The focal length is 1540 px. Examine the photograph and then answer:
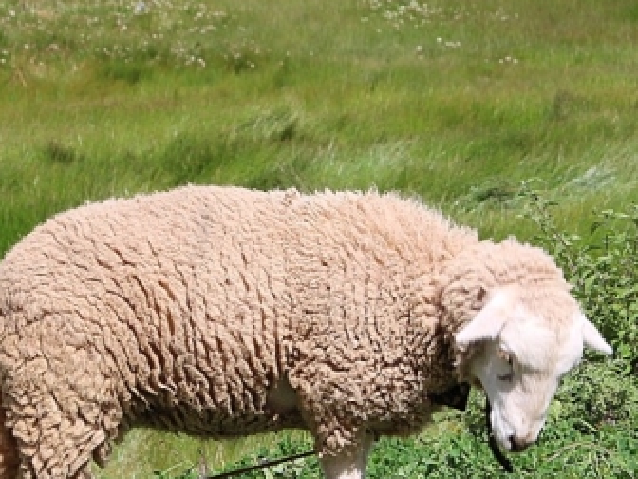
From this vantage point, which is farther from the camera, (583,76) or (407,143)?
(583,76)

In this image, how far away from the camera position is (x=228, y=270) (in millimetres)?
6262

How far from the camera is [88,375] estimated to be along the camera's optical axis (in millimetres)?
6092

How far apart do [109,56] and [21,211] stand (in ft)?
19.8

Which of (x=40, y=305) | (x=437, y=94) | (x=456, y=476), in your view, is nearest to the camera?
(x=40, y=305)

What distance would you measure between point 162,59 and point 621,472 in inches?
444

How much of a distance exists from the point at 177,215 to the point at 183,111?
28.3ft

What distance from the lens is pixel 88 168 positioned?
12867 millimetres

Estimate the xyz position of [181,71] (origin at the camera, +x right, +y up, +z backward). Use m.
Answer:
(-1.53, 1.86, -17.24)

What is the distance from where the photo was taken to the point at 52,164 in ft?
42.8

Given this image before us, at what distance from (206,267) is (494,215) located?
5.74 metres

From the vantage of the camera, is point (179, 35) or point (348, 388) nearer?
point (348, 388)

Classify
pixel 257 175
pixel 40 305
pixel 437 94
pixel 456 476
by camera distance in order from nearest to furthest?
pixel 40 305 → pixel 456 476 → pixel 257 175 → pixel 437 94

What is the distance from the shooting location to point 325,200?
6638mm

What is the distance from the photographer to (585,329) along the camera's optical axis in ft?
19.3

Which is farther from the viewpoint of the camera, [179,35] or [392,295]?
[179,35]

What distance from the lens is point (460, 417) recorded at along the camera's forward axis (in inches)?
349

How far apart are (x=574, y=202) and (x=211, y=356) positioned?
6.30 meters

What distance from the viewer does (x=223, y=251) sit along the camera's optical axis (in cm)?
632

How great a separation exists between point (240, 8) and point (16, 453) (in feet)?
51.7

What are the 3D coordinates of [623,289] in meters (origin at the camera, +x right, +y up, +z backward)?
(1.81, -0.30, -9.10)

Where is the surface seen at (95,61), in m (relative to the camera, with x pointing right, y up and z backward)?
(-2.52, 2.00, -17.59)

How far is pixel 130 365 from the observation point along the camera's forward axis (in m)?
6.20
